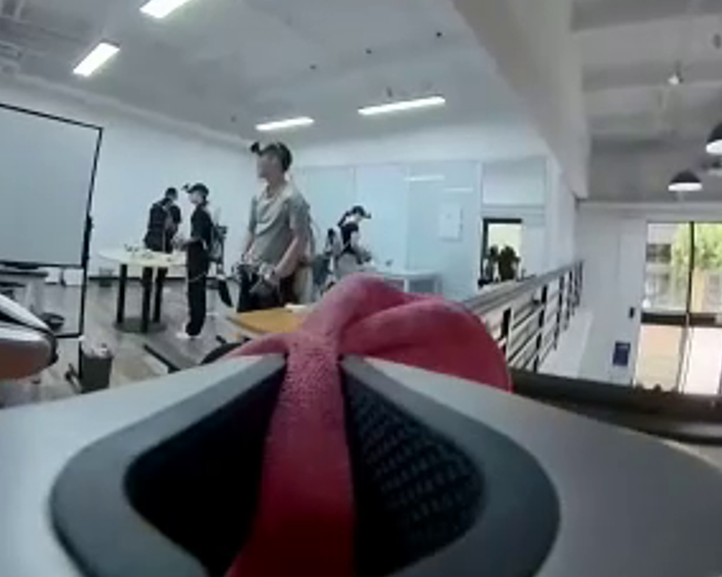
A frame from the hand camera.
Prompt: how far away is point (278, 36) from the camera in this shot
Use meters.
Response: 4.04

Prompt: Find the distance between point (377, 230) and the camera. Use meters.
Response: 5.85

Prompt: which is deeper point (72, 374) or point (72, 191)
Response: point (72, 374)

Prompt: For this image, determine the depth of point (298, 108). Use meters.
Response: 6.04

Prompt: point (598, 413) vs point (341, 54), which is further away
Response: point (341, 54)

Prompt: How much distance lies between point (72, 374) and point (598, 413), point to point (meters)?
Response: 2.92

Prompt: distance point (72, 191) and point (278, 36)
Use meters.
Response: 3.47

